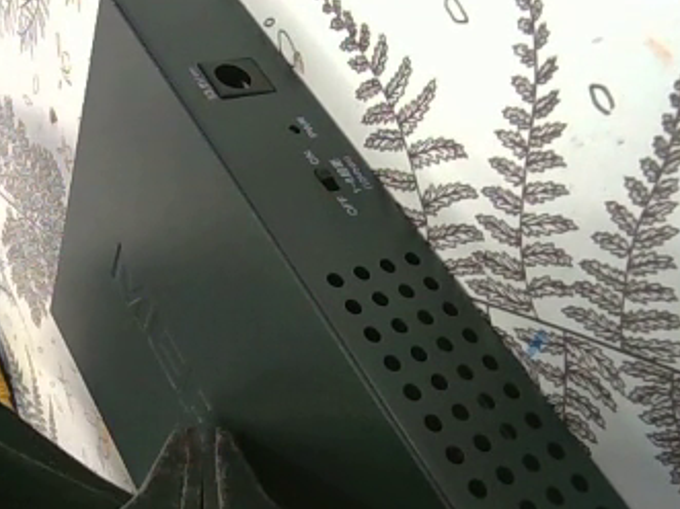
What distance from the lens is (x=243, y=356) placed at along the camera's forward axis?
13.2 centimetres

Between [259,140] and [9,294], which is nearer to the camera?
[259,140]

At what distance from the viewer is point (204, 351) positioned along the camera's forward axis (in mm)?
143

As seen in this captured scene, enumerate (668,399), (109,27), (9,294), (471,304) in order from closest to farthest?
(668,399), (471,304), (109,27), (9,294)

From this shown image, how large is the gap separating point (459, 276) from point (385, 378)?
2.5cm

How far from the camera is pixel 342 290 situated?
11.6 centimetres

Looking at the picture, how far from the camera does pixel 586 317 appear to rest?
0.362ft

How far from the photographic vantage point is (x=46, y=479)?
213 mm

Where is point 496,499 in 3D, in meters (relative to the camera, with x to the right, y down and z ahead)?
(0.019, 0.031, 0.102)

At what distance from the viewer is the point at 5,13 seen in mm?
264

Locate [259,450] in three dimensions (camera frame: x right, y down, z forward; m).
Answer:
(-0.013, 0.033, 0.134)

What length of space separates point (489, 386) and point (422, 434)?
0.048ft

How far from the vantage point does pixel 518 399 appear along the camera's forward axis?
0.375 ft

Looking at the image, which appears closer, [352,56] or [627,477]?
[627,477]

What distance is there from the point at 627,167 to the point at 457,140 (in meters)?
0.027

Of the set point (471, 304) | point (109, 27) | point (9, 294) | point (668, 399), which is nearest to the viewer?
point (668, 399)

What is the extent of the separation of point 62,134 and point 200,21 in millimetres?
118

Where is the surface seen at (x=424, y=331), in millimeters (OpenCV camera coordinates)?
(12, 11, 116)

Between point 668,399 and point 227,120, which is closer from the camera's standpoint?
point 668,399

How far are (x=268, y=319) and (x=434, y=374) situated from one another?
2.7cm

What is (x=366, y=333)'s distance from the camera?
0.113 metres

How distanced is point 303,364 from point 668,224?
0.165 ft

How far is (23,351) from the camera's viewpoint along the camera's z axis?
13.36 inches
